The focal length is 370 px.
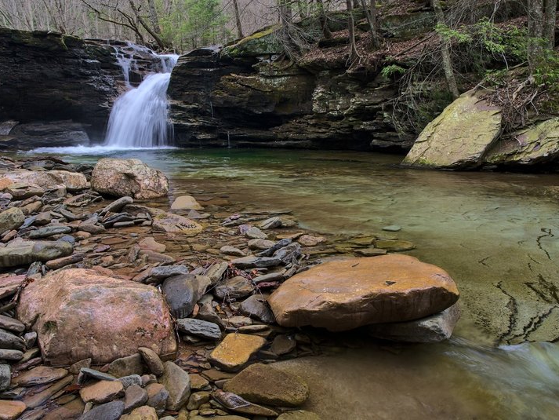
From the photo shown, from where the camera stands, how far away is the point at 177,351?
232cm

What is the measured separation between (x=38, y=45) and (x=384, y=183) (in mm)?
16684

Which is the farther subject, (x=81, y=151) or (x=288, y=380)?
(x=81, y=151)

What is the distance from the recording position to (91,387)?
1.93 meters

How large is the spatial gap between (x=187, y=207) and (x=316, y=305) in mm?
3872

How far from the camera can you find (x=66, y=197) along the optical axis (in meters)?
6.21

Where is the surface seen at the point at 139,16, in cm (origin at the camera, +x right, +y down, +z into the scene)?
(-918, -1261, 2383)

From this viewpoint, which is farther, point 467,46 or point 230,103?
point 230,103

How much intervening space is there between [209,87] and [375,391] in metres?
17.3

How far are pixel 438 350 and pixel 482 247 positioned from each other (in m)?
2.06

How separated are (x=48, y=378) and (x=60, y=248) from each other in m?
1.75

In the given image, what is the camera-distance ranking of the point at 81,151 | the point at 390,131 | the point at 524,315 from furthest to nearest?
the point at 81,151, the point at 390,131, the point at 524,315

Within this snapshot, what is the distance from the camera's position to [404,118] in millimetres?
12603

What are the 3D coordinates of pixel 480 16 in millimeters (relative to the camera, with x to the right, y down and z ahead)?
(6286, -6044, 11617)

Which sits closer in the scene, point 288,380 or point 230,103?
point 288,380

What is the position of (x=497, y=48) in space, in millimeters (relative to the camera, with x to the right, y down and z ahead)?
(5277, -3913, 8989)

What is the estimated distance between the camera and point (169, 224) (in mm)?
4659

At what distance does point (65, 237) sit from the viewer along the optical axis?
4.03m

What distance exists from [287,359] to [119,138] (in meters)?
18.2

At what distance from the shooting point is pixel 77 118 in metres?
18.8

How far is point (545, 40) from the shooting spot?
888cm

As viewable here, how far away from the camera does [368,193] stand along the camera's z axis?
6.90 m

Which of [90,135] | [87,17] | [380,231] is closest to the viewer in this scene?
[380,231]
